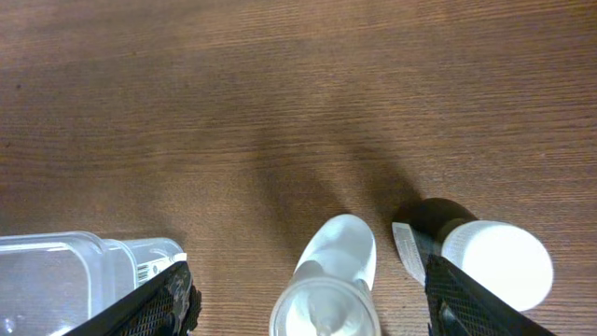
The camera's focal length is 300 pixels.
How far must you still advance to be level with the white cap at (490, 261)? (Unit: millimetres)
10
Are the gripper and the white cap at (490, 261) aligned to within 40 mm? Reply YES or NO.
NO.
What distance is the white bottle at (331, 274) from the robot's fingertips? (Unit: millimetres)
13
